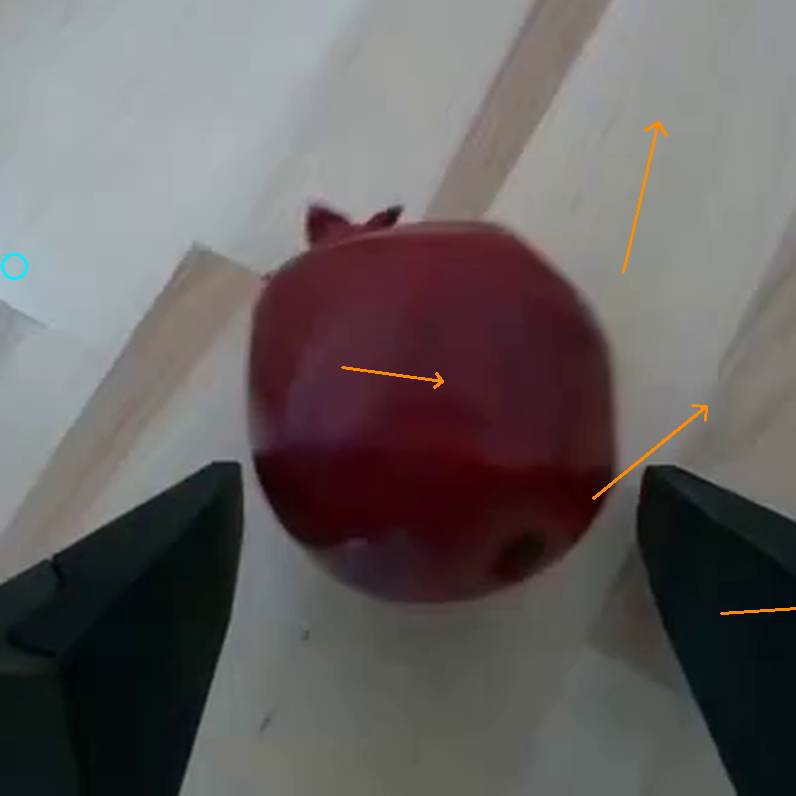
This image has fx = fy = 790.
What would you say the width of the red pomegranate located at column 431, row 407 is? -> It measures about 1.8 in.
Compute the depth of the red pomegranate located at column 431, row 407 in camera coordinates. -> Around 3.5 in.
